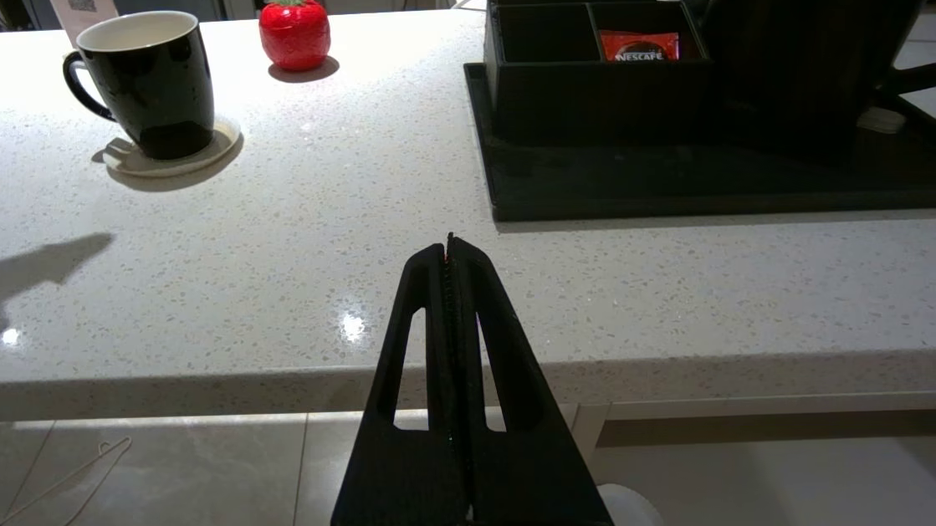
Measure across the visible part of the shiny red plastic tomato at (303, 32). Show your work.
Actual size ≈ 7.1 cm
Opposite edges: (260, 37), (329, 30)
Size in the image = √((329 - 260)² + (37 - 30)²) = 69 px
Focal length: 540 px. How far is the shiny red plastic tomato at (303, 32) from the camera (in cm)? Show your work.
Distance = focal length × actual size / size in the image = 540 × 7.1 / 69 = 55.6 cm
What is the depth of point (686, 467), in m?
1.089
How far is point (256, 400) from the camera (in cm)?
28.6
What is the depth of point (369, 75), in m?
0.555
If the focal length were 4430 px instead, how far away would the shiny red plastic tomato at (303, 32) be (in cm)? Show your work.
Distance = focal length × actual size / size in the image = 4430 × 7.1 / 69 = 455.8 cm
